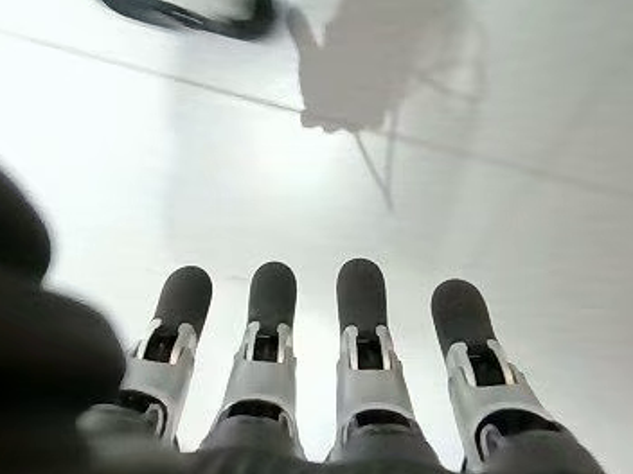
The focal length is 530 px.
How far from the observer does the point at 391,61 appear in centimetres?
56.8

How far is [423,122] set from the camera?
0.584 meters

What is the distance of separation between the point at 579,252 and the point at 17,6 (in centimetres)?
65.7

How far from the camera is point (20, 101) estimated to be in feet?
1.864

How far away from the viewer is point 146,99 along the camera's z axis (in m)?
0.567

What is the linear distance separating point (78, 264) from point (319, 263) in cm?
28.6

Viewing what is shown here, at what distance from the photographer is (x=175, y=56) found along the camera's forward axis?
0.558m

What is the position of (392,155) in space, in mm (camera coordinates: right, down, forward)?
(81, -87, 589)

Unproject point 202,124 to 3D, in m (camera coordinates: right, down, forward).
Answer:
(-0.123, -0.120, 0.574)

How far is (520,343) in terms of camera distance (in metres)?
0.645

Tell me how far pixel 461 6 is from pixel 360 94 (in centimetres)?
12.4

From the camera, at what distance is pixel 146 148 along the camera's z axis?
0.580m

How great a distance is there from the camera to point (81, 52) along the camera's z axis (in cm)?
55.5

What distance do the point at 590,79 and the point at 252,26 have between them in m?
0.347

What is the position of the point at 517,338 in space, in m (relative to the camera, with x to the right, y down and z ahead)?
(0.236, 0.121, 0.644)

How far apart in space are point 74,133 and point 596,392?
679mm

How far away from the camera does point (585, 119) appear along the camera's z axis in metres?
0.592

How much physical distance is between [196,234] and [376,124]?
9.10 inches
